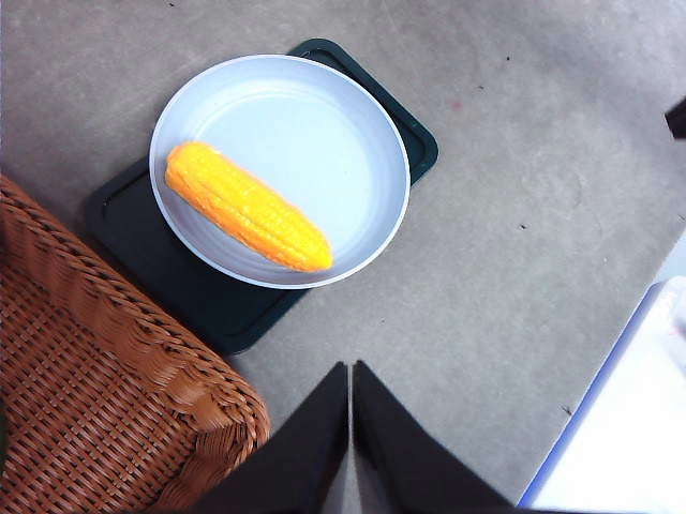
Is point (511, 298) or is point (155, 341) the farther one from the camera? Of point (511, 298) and point (155, 341), the one farther from the camera is point (511, 298).
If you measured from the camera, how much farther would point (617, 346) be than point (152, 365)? Subtracting the depth of point (152, 365) from that of point (617, 346) gives 129 millimetres.
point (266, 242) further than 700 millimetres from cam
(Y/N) N
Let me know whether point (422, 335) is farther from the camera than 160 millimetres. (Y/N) Y
